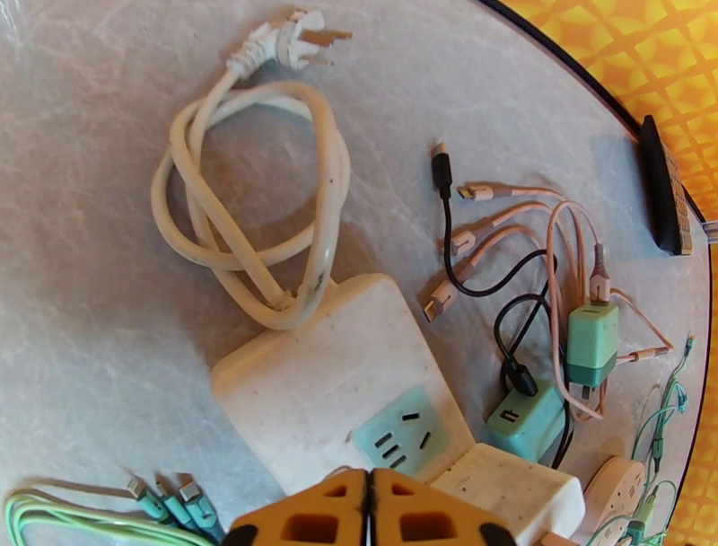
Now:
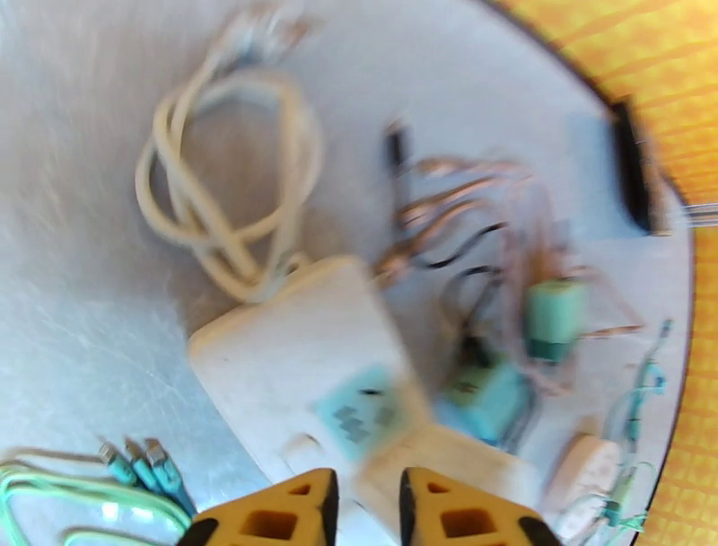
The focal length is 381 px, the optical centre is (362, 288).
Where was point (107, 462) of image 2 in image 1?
[136, 497]
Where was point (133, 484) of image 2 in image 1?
[164, 520]
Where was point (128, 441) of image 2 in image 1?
[159, 476]
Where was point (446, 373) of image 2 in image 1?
[490, 401]
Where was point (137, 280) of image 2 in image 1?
[172, 307]
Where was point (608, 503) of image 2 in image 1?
[631, 522]
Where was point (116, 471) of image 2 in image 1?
[146, 507]
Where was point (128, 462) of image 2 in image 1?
[159, 498]
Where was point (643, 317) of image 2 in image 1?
[667, 338]
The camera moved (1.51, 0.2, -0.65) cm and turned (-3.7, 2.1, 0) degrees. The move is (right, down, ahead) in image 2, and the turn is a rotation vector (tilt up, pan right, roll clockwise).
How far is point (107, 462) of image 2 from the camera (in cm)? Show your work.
Same point in image 1: (136, 497)
Lens distortion: too large to triangulate
Depth ≈ 12.6 cm
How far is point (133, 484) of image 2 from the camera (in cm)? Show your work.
Same point in image 1: (164, 520)
Lens distortion: too large to triangulate
Depth ≈ 12.8 cm
